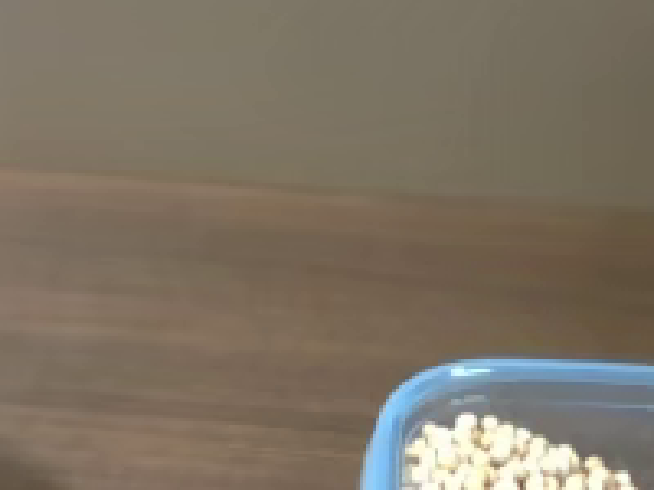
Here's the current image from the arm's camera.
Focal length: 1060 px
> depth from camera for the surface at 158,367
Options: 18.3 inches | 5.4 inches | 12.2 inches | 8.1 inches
18.3 inches
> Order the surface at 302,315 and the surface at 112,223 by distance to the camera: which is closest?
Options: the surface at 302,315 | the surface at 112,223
the surface at 302,315
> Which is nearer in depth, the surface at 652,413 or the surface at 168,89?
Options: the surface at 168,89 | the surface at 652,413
the surface at 652,413
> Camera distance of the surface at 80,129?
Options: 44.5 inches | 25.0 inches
25.0 inches
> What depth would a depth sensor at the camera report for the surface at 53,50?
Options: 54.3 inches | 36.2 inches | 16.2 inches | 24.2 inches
24.2 inches
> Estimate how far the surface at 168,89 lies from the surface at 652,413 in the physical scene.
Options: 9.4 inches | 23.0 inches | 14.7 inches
14.7 inches
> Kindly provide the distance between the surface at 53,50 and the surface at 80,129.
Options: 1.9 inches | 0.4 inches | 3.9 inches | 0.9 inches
1.9 inches
